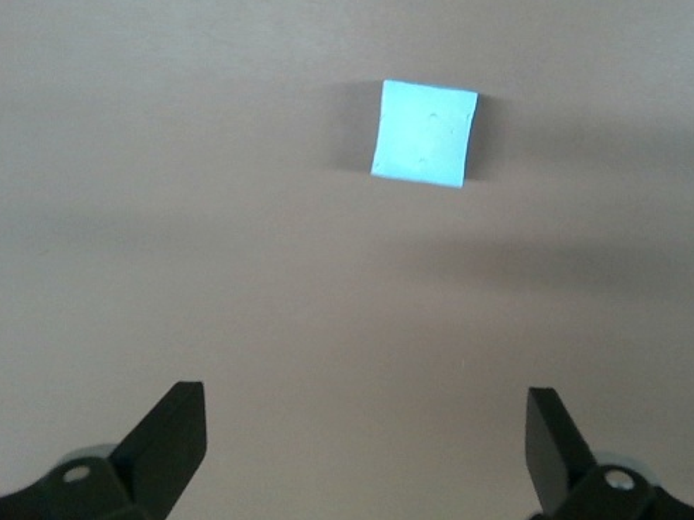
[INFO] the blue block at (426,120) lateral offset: Right 3 centimeters.
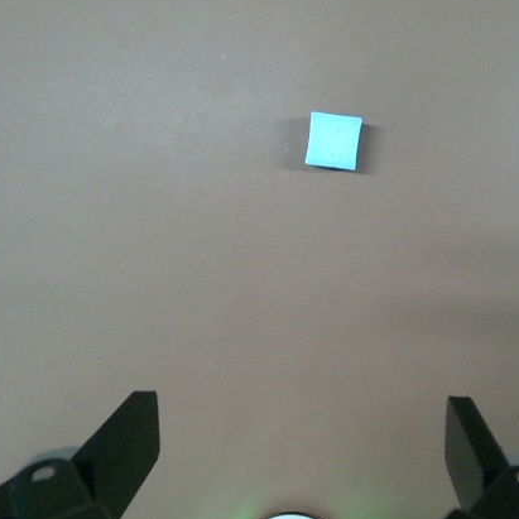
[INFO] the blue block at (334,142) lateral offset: Right 1 centimeter.
